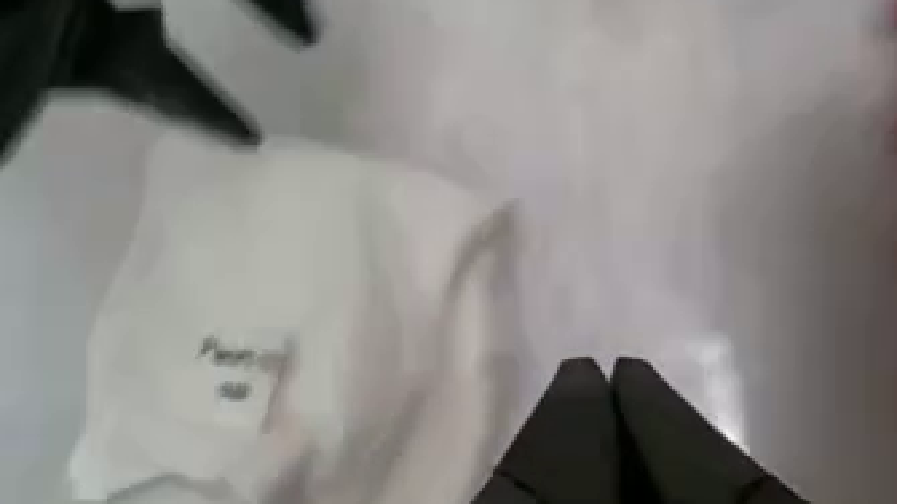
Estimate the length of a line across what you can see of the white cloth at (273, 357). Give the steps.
Physical size ≈ 15.8 cm
Opposite edges: (93, 327), (497, 396)
Apparent size = √((497 - 93)² + (396 - 327)²) = 410 px
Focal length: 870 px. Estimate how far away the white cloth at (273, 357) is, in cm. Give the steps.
Distance from the camera = focal length × physical size / apparent size = 870 × 15.8 / 410 = 33.5 cm
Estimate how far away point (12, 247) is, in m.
0.344
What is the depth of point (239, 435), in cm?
31.5
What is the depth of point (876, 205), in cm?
32.5
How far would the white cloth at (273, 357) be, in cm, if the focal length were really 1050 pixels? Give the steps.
Distance from the camera = focal length × physical size / apparent size = 1050 × 15.8 / 410 = 40.5 cm
